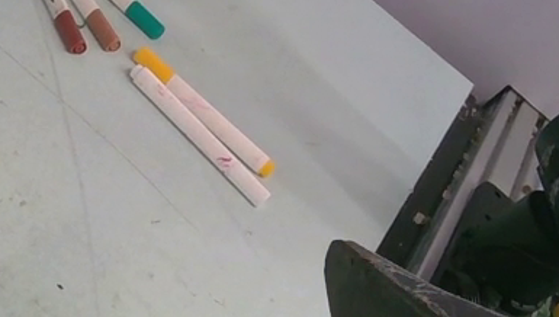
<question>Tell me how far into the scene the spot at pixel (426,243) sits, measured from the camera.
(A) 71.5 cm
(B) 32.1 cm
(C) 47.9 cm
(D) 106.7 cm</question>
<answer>C</answer>
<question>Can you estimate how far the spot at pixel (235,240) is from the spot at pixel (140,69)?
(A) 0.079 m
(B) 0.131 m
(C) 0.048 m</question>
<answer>B</answer>
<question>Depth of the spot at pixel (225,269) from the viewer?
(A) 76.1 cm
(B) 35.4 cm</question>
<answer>B</answer>
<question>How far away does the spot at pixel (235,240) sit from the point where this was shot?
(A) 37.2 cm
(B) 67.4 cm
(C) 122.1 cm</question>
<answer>A</answer>
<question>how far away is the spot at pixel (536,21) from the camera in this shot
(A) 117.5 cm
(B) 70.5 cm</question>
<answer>B</answer>
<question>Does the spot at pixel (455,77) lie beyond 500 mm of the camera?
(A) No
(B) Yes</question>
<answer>B</answer>
